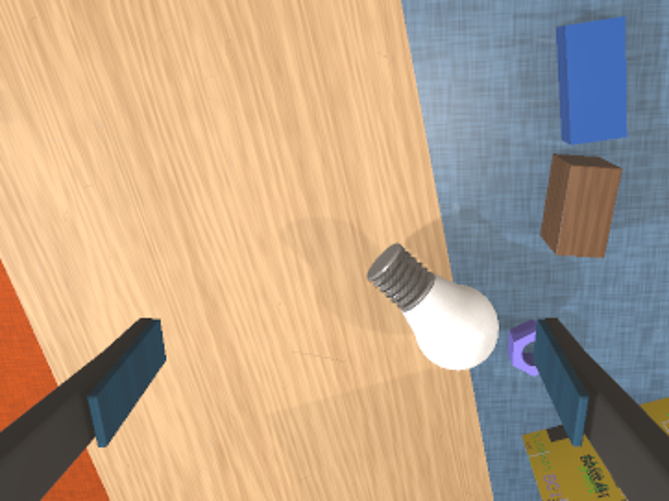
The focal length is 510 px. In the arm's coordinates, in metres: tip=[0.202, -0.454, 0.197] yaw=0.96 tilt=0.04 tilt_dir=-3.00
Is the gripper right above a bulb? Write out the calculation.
Bulb: pixel (437, 309)
Going straight down, the gripper lands at: (373, 205)
Gap right in the picture: about 0.034 m
Gap up in the picture: about -0.043 m
Picture right, in the arm's axes = (cos(yaw), sin(yaw)) = (cos(0.96), sin(0.96)) = (0.574, 0.819)
Picture up, in the arm's axes = (-sin(yaw), cos(yaw)) = (-0.819, 0.574)
Move = gap right * picture right + gap up * picture up = 0.034 * (0.574, 0.819) + (-0.043) * (-0.819, 0.574) = (0.055, 0.003) m
Target = tip + move = (0.202, -0.454) + (0.055, 0.003) = (0.257, -0.451) m
Length of the move = sqrt(0.055^2 + 0.003^2) = 0.055 m
Lined up (within 0.02 m)? 0.055 >= 0.02, so no
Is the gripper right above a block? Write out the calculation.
Block: pixel (579, 206)
Going straight down, the gripper lands at: (373, 205)
Gap right in the picture: about 0.100 m
Gap up in the picture: about 0.009 m
Picture right, in the arm's axes = (cos(yaw), sin(yaw)) = (cos(0.96), sin(0.96)) = (0.574, 0.819)
Picture up, in the arm's axes = (-sin(yaw), cos(yaw)) = (-0.819, 0.574)
Move = gap right * picture right + gap up * picture up = 0.100 * (0.574, 0.819) + 0.009 * (-0.819, 0.574) = (0.050, 0.087) m
Target = tip + move = (0.202, -0.454) + (0.050, 0.087) = (0.252, -0.367) m
Length of the move = sqrt(0.050^2 + 0.087^2) = 0.100 m
Lined up (within 0.02 m)? 0.100 >= 0.02, so no
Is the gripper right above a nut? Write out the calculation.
Nut: pixel (516, 344)
Going straight down, the gripper lands at: (373, 205)
Gap right in the picture: about 0.081 m
Gap up in the picture: about -0.077 m
Picture right, in the arm's axes = (cos(yaw), sin(yaw)) = (cos(0.96), sin(0.96)) = (0.574, 0.819)
Picture up, in the arm's axes = (-sin(yaw), cos(yaw)) = (-0.819, 0.574)
Move = gap right * picture right + gap up * picture up = 0.081 * (0.574, 0.819) + (-0.077) * (-0.819, 0.574) = (0.110, 0.022) m
Target = tip + move = (0.202, -0.454) + (0.110, 0.022) = (0.312, -0.432) m
Length of the move = sqrt(0.110^2 + 0.022^2) = 0.112 m
Lined up (within 0.02 m)? 0.112 >= 0.02, so no
